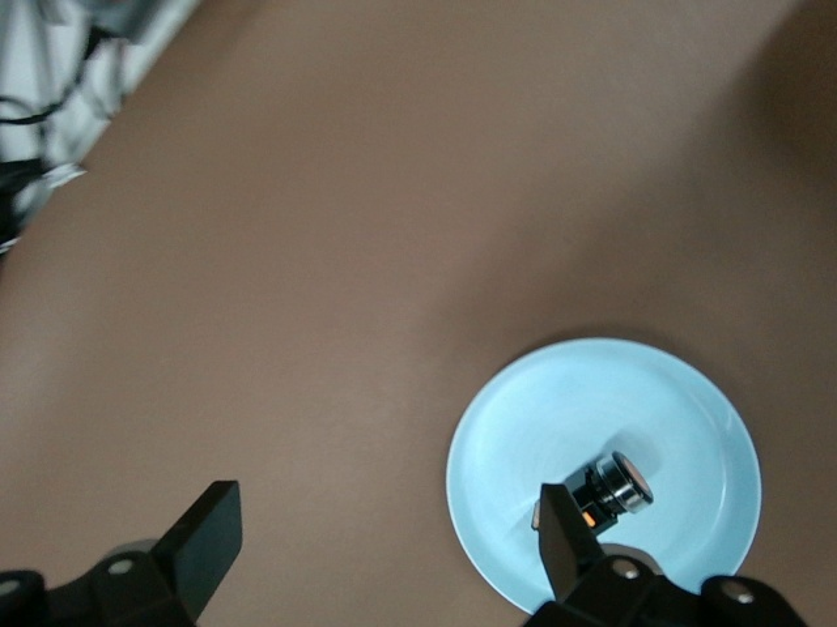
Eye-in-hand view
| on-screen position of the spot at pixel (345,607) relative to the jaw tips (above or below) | below |
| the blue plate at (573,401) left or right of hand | right |
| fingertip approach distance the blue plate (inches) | 6 |
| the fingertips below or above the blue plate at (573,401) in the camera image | below |
